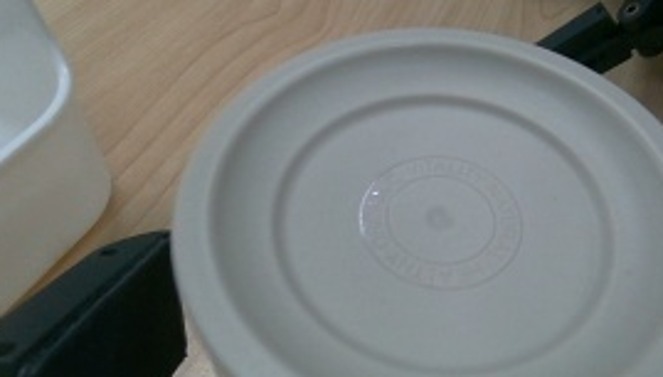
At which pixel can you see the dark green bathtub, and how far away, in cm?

There isn't a dark green bathtub in this view.

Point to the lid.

(447, 230)

